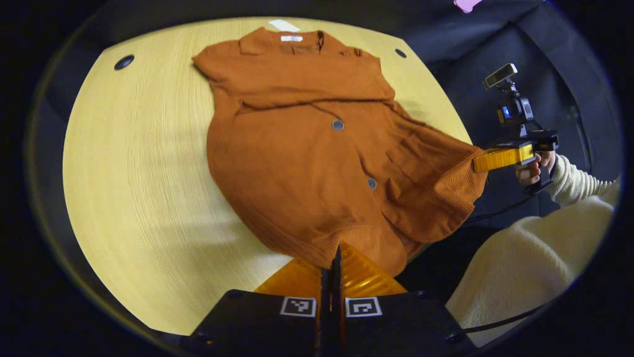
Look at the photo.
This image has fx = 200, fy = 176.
Input: Find the difference in distance from the camera, the garment at pixel (312,148) versus point (220,177).
Output: The garment at pixel (312,148) sits 2.5 in further back.
Input: camera to the collar at pixel (287,39) distance pls
Output: Roughly 14.6 in.
Input: how far away is point (305,16) from the garment at pixel (312,148)
Output: It's about 19.2 in.
Input: How far back from the lens is point (305,16)?
Output: 15.7 in from the camera.
Input: Please compute the straight-line distance between point (231,252) and the collar at pixel (287,39).
Output: Close to 20.3 in.
Input: Need to know the nearer one: point (338,157) or point (231,252).
Output: It looks like point (231,252) is nearer.
Input: Is it point (251,102) or point (353,129) that's farther from the camera?
Output: Point (353,129).
